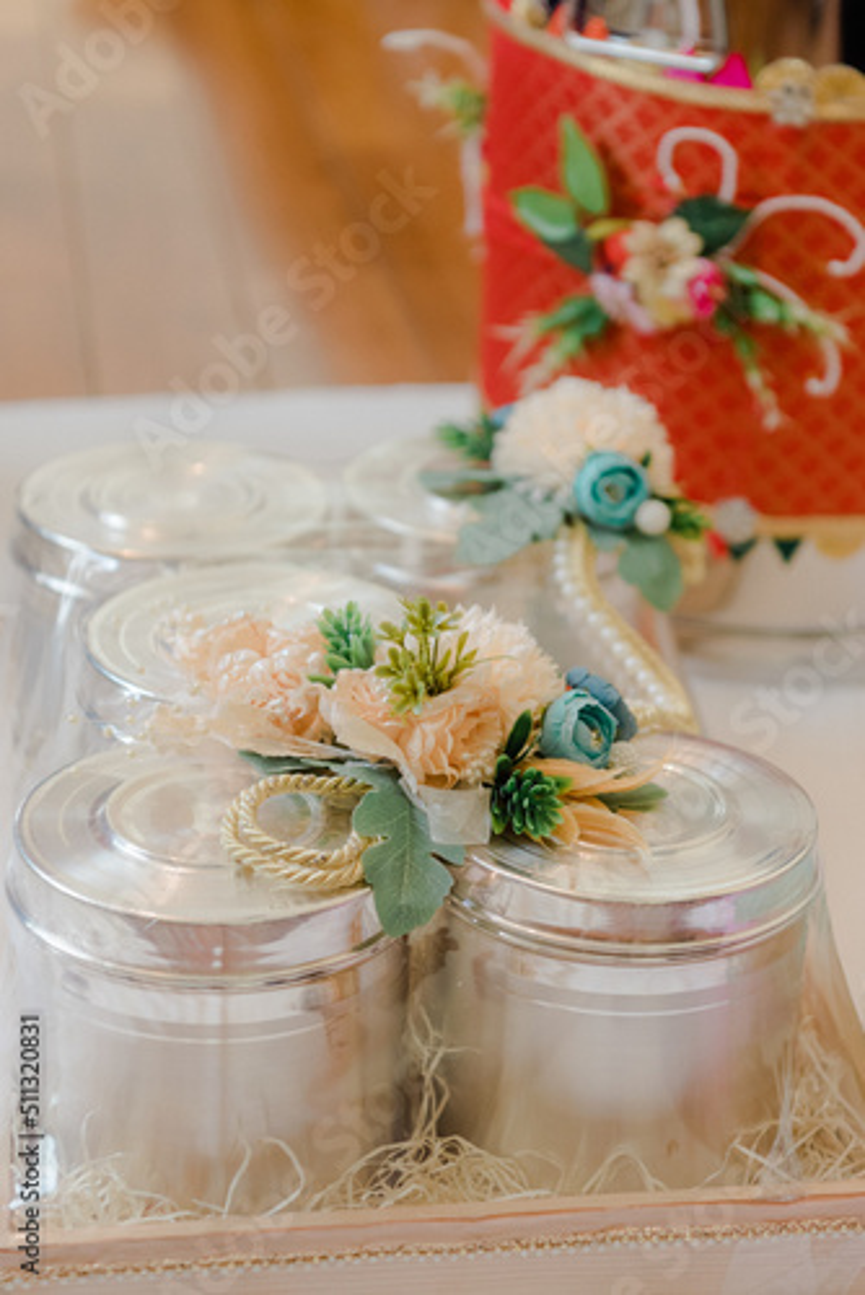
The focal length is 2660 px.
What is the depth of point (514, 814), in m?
0.859
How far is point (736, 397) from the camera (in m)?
1.236
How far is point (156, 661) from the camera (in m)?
0.999
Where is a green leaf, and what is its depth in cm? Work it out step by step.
Position in the image: (402, 855)
Endpoints: (376, 770), (420, 925)
Size in pixels = √((420 − 376)² + (925 − 770)²) = 161 px
Real size ≈ 5.2 cm
Distance = focal length × real size ÷ size in pixels = 2660 × 5.2 ÷ 161 = 85.9 cm
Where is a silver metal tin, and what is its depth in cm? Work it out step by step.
Position in the image: (633, 982)
Endpoints: (503, 1153), (788, 780)
Size in pixels = √((788 − 503)² + (1153 − 780)²) = 469 px
Real size ≈ 15.1 cm
Distance = focal length × real size ÷ size in pixels = 2660 × 15.1 ÷ 469 = 85.6 cm
